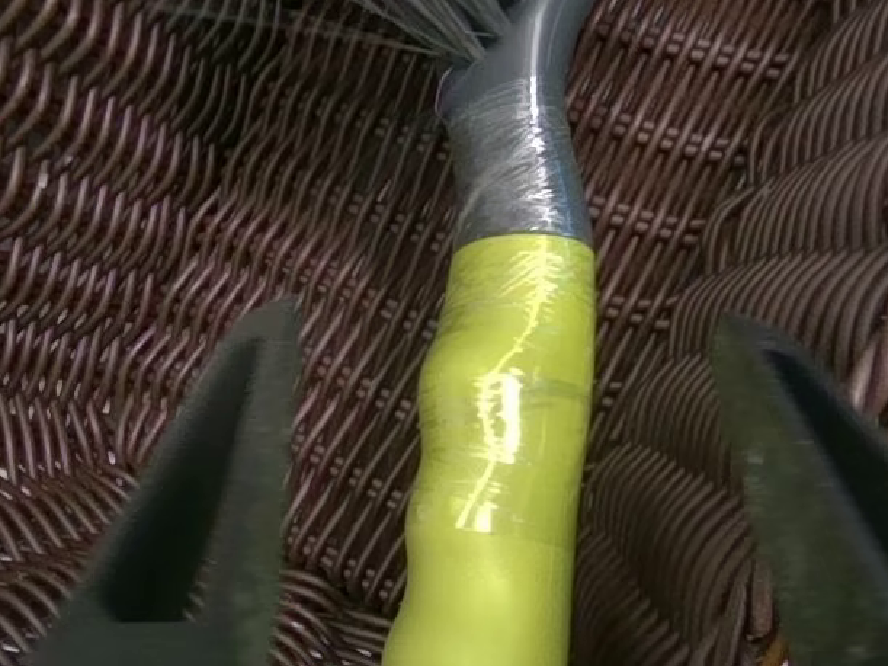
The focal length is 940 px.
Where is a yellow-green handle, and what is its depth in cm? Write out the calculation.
Location: (494, 522)
Edges: (408, 542), (571, 557)
Size in the image = sqrt((571 - 408)**2 + (557 - 542)**2) = 164 px
True size ~ 2.6 cm
Distance = focal length * true size / size in the image = 940 * 2.6 / 164 = 14.9 cm
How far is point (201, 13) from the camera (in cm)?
22.6
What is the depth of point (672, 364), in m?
0.20
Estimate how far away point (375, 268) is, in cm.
24.4
